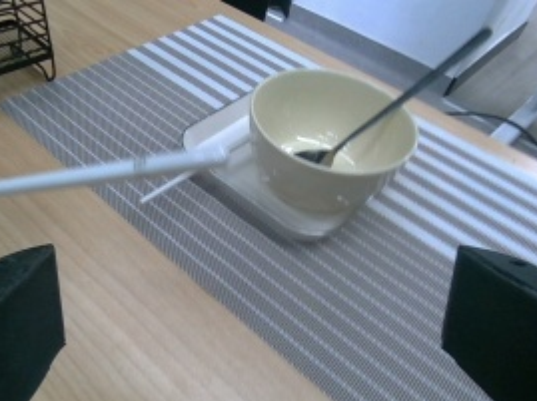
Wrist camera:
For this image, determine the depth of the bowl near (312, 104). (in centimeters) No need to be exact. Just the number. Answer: 35
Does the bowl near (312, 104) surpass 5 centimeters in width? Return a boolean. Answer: true
